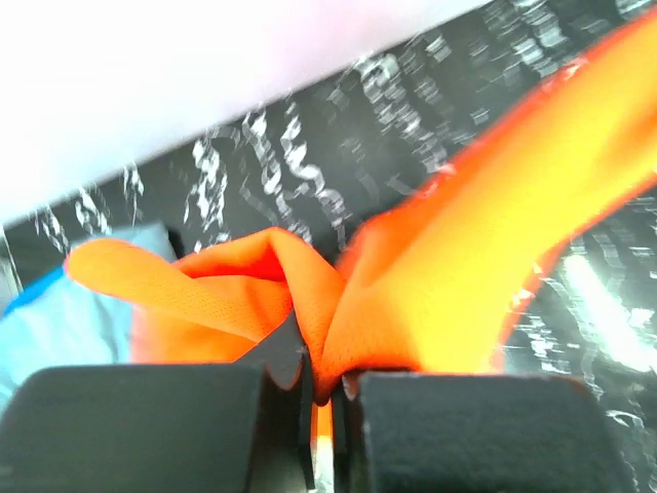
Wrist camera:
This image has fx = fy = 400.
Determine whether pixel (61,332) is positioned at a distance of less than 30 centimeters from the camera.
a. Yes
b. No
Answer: b. No
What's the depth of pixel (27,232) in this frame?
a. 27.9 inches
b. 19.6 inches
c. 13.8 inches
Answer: b. 19.6 inches
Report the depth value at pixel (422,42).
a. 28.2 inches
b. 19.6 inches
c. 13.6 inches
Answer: b. 19.6 inches
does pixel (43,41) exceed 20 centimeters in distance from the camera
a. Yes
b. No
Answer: a. Yes
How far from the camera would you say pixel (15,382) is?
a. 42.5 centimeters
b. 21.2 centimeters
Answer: a. 42.5 centimeters
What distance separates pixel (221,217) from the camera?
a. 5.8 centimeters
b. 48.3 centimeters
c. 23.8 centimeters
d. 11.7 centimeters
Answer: b. 48.3 centimeters
